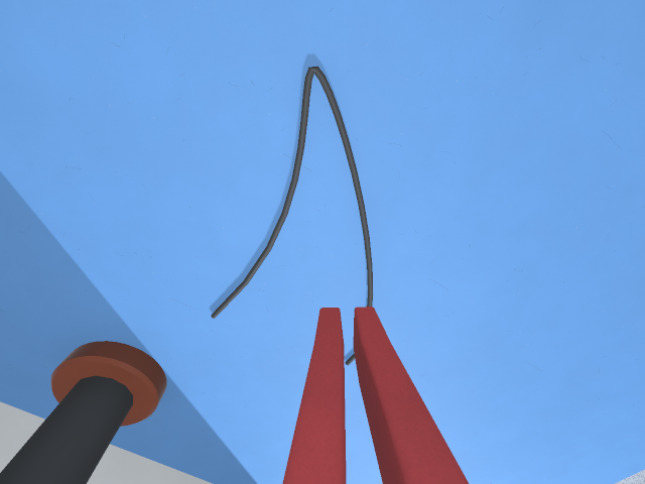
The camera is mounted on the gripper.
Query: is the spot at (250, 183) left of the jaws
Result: yep
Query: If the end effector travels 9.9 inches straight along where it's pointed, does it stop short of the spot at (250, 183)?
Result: nope
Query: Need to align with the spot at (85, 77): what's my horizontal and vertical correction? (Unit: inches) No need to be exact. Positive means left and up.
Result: (+6, +4)
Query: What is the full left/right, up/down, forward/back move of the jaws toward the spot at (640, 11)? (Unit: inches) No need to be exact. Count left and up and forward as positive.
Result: (-7, +6, +4)
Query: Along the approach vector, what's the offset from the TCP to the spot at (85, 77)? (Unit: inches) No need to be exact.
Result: 4
